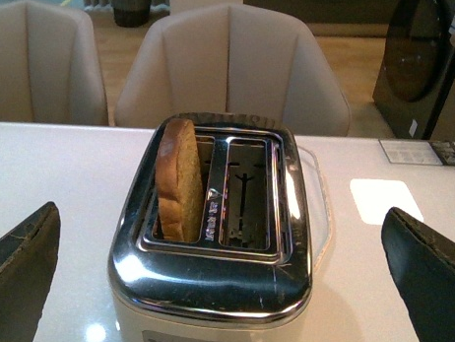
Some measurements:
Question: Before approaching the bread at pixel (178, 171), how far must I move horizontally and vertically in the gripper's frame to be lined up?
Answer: Go 1.7 centimeters left and 12.1 centimeters down.

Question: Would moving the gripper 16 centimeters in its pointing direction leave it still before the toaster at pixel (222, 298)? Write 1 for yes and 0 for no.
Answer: 0

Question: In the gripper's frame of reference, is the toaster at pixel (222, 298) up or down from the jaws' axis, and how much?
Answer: Shift 15.3 centimeters down.

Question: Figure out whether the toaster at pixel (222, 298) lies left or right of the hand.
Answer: Right, that's it.

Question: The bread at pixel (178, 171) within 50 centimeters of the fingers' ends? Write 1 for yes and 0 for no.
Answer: 1

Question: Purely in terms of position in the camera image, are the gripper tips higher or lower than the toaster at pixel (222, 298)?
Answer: In the camera image, the gripper tips appear higher than the toaster at pixel (222, 298).

